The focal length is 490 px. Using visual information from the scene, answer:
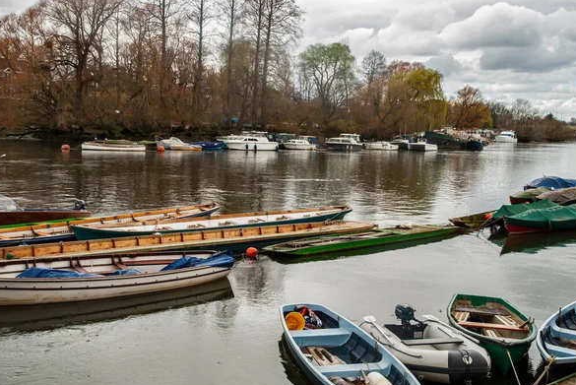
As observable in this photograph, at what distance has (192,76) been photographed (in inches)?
2716

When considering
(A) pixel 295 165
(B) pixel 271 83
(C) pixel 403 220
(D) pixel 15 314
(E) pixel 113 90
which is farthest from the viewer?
(B) pixel 271 83

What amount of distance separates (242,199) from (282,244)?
11446 mm

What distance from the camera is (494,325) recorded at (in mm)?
10101

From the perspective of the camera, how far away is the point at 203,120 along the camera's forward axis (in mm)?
73109

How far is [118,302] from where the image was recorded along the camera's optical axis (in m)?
12.8

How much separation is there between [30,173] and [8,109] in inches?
1358

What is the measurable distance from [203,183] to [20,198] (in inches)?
472

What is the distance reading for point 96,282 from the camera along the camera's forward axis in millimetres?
12520

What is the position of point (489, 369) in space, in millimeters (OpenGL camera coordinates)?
(3759, -3301, -9122)

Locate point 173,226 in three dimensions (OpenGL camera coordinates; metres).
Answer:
(-4.32, -1.30, -18.48)

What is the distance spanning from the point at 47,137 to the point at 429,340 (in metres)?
67.9

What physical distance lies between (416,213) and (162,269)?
17.2 meters

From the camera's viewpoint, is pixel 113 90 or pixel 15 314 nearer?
pixel 15 314

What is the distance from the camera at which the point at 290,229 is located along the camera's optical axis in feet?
63.0

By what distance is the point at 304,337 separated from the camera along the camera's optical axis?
32.4 ft

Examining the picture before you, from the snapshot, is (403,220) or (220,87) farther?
(220,87)

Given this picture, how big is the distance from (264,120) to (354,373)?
7306cm

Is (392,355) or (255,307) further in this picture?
(255,307)

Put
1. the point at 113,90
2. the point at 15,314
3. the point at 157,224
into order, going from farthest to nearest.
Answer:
the point at 113,90 → the point at 157,224 → the point at 15,314

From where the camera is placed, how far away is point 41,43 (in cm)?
6113

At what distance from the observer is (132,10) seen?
63.6 meters

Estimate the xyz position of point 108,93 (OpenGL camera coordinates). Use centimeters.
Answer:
(-2404, 1334, -6564)
